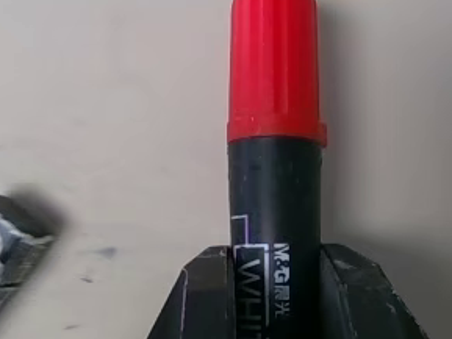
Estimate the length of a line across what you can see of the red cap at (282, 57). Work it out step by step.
Physical span ≈ 1.7 cm
Edges: (230, 57), (318, 57)
Apparent span = 318 - 230 = 88 px
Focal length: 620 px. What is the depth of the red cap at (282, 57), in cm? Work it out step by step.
Distance from the camera = focal length · physical span / apparent span = 620 · 1.7 / 88 = 12.0 cm
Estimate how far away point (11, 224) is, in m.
0.128
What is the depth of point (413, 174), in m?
0.131
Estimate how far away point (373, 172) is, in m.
0.133
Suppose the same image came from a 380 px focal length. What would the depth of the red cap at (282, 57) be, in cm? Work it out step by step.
Distance from the camera = focal length · physical span / apparent span = 380 · 1.7 / 88 = 7.3 cm
